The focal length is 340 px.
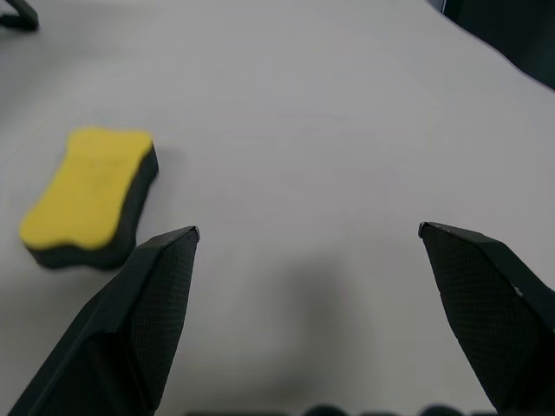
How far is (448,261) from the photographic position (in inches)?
3.44

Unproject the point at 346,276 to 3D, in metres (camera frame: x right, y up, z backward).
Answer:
(0.028, -0.027, -0.133)

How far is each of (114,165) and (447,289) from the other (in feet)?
0.417

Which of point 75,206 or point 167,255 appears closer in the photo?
point 167,255

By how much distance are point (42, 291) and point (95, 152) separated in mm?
58

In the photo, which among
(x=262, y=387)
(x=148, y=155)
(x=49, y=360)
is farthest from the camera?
(x=148, y=155)

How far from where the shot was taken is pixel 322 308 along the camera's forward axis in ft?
0.409

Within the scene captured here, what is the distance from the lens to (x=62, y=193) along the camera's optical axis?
0.127m

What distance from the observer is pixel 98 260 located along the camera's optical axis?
0.394ft

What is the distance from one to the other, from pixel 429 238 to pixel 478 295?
27 millimetres

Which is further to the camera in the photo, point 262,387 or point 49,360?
point 262,387

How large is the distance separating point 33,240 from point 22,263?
1.10 inches

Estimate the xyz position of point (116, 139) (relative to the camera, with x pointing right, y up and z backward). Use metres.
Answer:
(-0.069, 0.030, -0.150)

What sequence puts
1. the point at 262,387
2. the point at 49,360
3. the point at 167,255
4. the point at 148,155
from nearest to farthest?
1. the point at 49,360
2. the point at 167,255
3. the point at 262,387
4. the point at 148,155

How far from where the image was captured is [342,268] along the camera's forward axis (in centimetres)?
13.6

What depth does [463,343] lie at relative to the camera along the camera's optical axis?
3.15 inches

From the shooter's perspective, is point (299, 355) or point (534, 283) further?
point (299, 355)

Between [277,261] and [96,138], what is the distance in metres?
0.096

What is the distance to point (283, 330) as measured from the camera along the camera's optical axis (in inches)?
4.62

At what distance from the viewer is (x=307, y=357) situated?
0.113 m

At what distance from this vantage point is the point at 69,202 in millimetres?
124

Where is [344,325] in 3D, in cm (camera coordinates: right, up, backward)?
(2.5, -4.2, -12.1)
